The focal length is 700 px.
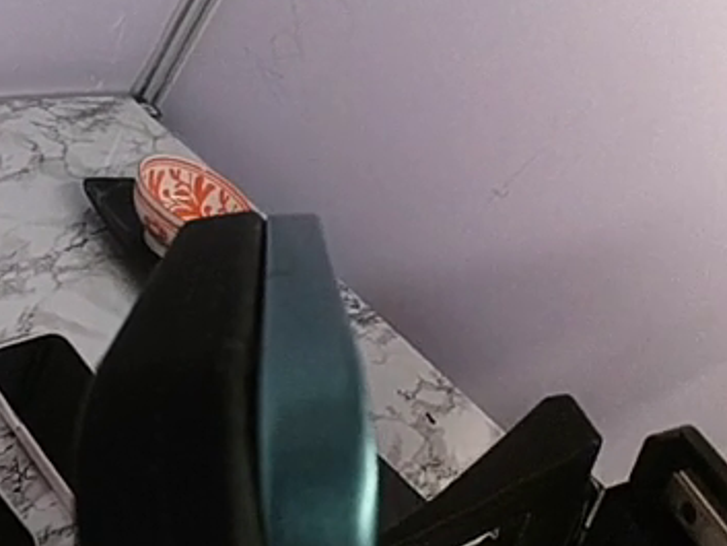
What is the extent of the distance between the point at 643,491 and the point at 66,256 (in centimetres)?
47.9

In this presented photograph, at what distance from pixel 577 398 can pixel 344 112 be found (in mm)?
430

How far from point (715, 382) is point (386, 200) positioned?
0.432 meters

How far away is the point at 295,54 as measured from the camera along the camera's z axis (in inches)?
32.47

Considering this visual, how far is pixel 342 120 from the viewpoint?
819 mm

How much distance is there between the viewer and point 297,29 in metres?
0.818

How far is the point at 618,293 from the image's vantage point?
2.395 feet

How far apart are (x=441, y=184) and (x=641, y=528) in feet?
2.121

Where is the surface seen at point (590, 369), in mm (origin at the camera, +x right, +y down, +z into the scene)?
(258, 106, 757)

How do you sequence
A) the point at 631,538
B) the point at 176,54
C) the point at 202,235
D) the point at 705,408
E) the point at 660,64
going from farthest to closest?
1. the point at 176,54
2. the point at 705,408
3. the point at 660,64
4. the point at 631,538
5. the point at 202,235

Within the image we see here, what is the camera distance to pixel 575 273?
0.745 m

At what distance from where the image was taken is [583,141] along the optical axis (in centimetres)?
71.6

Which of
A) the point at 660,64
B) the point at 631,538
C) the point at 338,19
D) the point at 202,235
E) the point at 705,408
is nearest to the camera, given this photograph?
the point at 202,235

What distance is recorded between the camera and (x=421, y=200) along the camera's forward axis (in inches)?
31.53

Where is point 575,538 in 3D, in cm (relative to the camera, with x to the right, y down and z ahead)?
(6.1, 7.3, 17.9)

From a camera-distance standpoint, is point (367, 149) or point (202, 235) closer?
point (202, 235)

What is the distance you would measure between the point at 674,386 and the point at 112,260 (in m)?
0.599

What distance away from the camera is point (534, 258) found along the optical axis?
762 mm

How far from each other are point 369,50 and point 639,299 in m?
0.414

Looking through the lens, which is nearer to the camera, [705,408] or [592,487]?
[592,487]

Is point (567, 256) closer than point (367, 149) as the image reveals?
Yes

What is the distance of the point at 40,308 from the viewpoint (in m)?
0.461

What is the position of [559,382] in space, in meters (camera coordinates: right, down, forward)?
(0.227, 0.122, 0.775)
